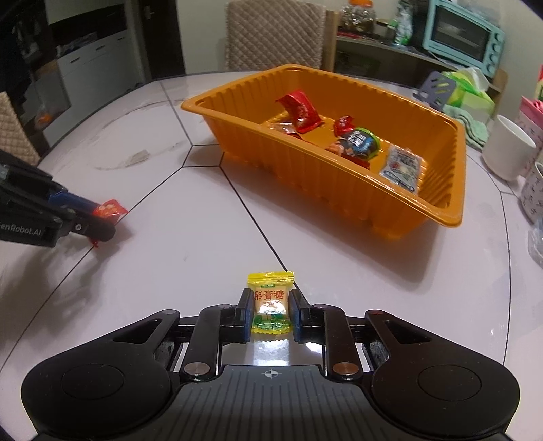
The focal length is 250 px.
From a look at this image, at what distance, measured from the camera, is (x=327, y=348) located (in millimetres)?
67

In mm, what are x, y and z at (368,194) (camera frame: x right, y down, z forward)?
(73, -30, 182)

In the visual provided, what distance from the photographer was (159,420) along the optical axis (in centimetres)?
3.8

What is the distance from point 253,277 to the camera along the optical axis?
149 millimetres

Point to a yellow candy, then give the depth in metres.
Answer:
(272, 305), 0.132 metres

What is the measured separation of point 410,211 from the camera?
0.544 ft

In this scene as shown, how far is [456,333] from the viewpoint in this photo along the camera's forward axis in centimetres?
15.2

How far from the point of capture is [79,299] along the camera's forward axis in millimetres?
171

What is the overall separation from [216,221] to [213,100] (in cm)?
14.3

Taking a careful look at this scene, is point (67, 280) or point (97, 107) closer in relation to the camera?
point (67, 280)

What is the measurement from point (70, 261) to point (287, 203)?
227 millimetres

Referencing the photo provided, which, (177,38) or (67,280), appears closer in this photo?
(67,280)

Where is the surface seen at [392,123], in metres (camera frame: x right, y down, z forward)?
(0.161, -0.149, 0.288)

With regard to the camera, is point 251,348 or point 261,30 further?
point 261,30

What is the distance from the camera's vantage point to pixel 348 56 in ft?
3.451

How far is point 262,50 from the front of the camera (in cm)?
90.6

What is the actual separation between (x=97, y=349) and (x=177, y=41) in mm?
3088

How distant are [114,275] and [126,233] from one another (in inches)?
1.81
